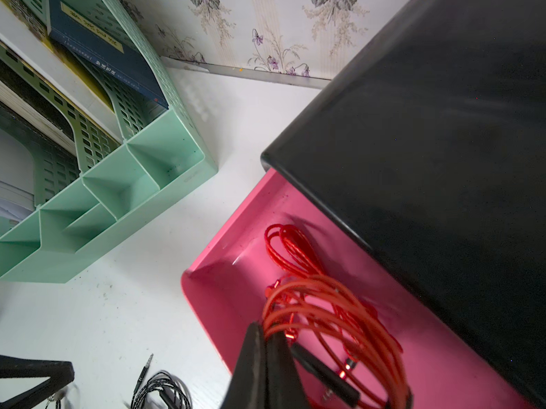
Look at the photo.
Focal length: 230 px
From the viewpoint of this shot, is the small black cabinet at pixel (465, 140) under 200 millimeters away?
(A) Yes (B) No
-> (A)
the surface at (113, 96) further than 850 millimeters from cam
(A) Yes (B) No
-> (B)
Looking at this photo, what's the depth of the surface at (70, 312)?
(A) 503 millimeters (B) 354 millimeters
-> (B)
Depth to the surface at (319, 73), please.
(A) 775 millimeters (B) 390 millimeters (C) 1542 millimeters
-> (B)
